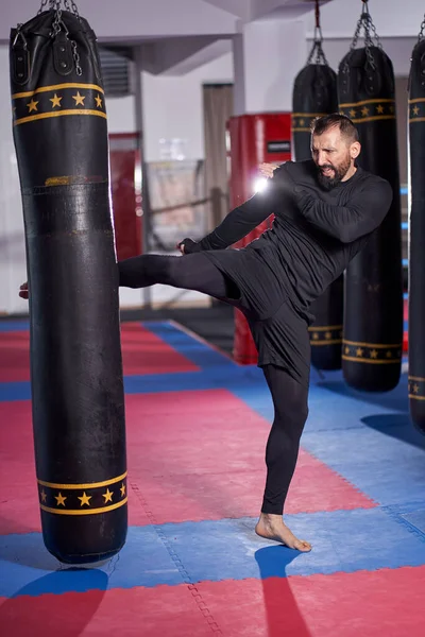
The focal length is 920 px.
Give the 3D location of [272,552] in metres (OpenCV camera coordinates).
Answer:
(0.24, 0.92, 3.60)

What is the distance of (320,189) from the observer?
353 centimetres

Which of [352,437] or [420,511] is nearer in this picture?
[420,511]

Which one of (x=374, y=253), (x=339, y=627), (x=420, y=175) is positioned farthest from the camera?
(x=374, y=253)

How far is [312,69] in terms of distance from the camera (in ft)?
20.5

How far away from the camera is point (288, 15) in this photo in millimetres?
7484

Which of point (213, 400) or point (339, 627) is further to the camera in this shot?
point (213, 400)

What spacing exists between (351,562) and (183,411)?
3.01m

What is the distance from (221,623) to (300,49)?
5.98 metres

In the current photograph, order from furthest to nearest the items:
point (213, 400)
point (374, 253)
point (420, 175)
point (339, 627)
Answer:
1. point (213, 400)
2. point (374, 253)
3. point (420, 175)
4. point (339, 627)

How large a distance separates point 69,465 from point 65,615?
0.49 metres

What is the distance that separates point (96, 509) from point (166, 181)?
9.99 meters

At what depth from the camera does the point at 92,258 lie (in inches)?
122

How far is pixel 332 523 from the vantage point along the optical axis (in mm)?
3938

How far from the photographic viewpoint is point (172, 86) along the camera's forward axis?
12.8m

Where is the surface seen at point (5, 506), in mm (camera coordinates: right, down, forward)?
(-949, 866, 4223)

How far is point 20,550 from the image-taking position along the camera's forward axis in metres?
3.65

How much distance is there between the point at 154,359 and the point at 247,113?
2.47 m

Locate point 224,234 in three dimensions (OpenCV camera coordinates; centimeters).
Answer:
(5, -34, 370)

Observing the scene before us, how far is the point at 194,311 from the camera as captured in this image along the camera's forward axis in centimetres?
1273

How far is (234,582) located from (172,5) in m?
5.65

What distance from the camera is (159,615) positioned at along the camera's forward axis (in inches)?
119

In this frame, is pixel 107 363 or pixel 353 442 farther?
pixel 353 442
